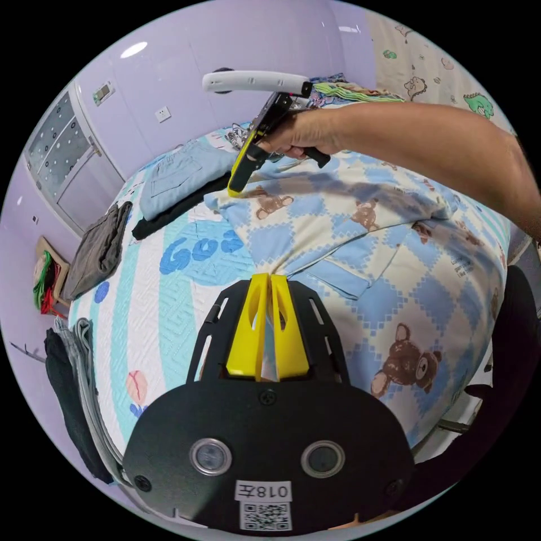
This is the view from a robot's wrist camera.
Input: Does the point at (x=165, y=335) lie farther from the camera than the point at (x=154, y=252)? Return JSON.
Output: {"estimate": false}
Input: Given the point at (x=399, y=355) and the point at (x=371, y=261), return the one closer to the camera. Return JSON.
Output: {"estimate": "point at (x=399, y=355)"}
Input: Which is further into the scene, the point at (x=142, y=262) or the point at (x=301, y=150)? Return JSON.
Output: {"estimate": "point at (x=142, y=262)"}
